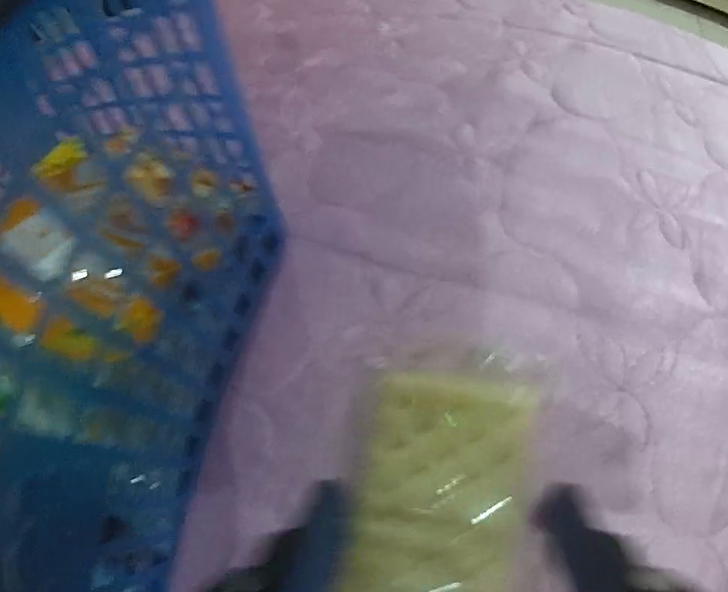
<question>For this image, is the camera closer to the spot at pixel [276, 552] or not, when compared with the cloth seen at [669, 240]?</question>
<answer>yes</answer>
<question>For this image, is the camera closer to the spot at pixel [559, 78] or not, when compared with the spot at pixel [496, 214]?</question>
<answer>no</answer>
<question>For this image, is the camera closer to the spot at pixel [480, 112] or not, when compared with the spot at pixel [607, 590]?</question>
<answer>no</answer>
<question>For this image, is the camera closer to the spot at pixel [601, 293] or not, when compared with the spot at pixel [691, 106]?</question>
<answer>yes</answer>
